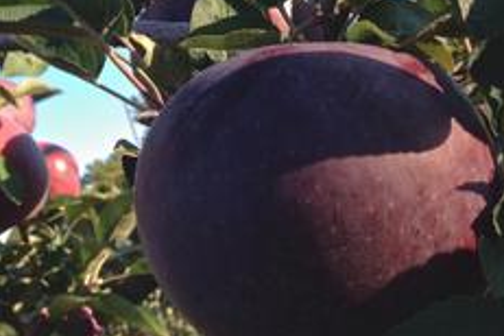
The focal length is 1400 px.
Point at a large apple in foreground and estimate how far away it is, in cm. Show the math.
Location: (310, 197)
Endpoints: (145, 245), (489, 153)
Span in the image = sqrt((489 - 145)**2 + (245 - 153)**2) = 356 px
True span ~ 8.3 cm
Distance from the camera = focal length * true span / span in the image = 1400 * 8.3 / 356 = 32.6 cm
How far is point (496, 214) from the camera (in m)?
0.325
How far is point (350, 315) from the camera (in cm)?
32.8
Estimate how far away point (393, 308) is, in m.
0.328
